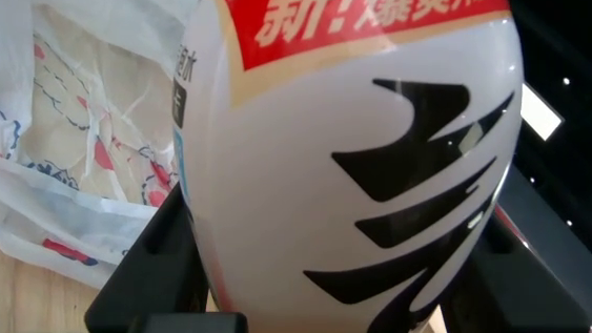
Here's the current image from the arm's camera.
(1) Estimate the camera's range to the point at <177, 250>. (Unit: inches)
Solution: 3.2 in
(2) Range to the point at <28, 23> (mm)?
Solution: 260 mm
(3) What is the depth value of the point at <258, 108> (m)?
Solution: 0.057 m
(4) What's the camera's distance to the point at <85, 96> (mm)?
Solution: 291 mm
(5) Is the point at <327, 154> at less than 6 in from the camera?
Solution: Yep
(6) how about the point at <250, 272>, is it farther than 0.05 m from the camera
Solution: Yep
